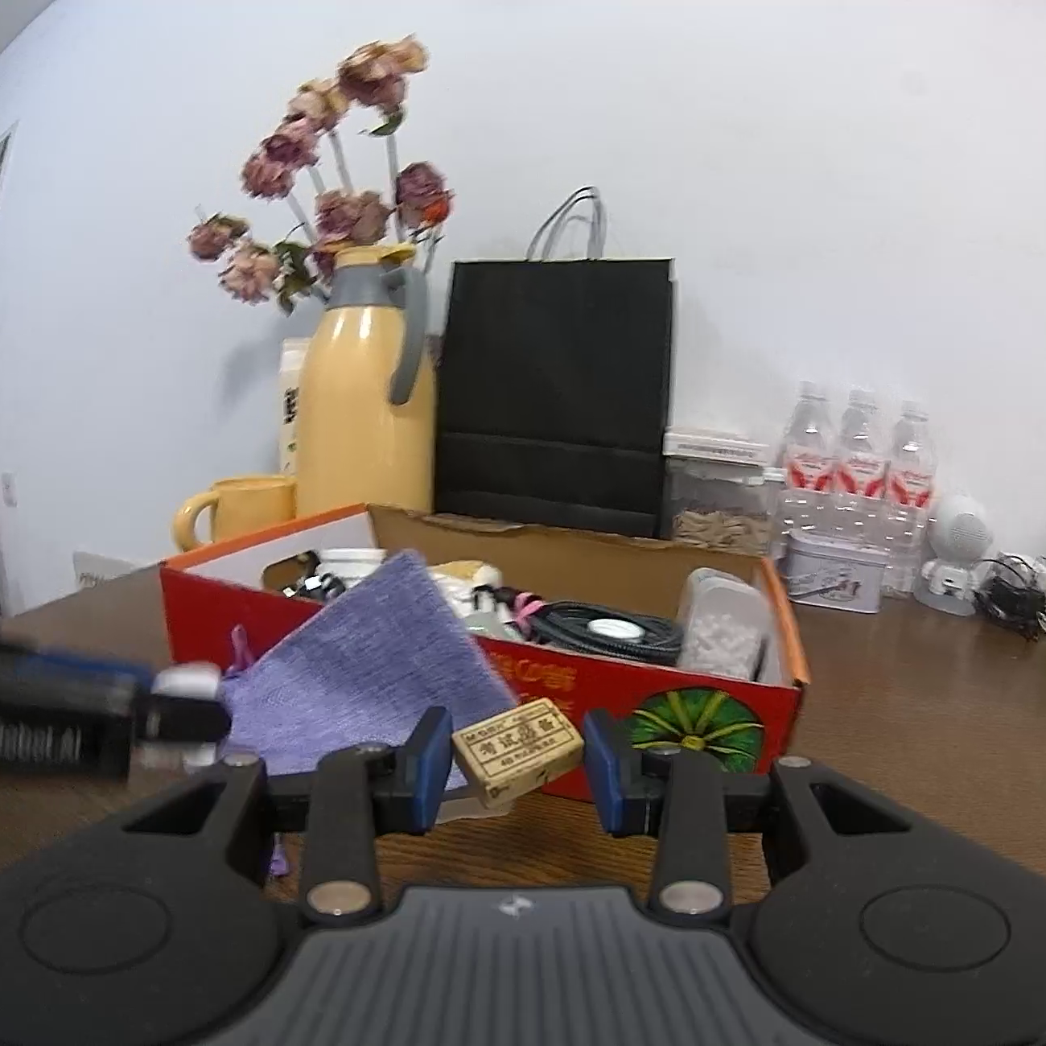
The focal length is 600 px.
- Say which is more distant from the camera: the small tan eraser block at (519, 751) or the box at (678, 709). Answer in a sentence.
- In terms of distance to the camera, between the small tan eraser block at (519, 751) and the box at (678, 709) the larger belongs to the box.
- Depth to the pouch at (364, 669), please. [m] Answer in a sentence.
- Relative to the camera, the pouch at (364, 669) sits at a depth of 0.248 m.
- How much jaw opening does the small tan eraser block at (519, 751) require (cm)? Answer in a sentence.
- To grasp the small tan eraser block at (519, 751), the gripper must open about 2.1 cm.
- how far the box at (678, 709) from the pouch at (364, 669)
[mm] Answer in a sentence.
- The vector from the box at (678, 709) to the pouch at (364, 669) has a length of 130 mm.
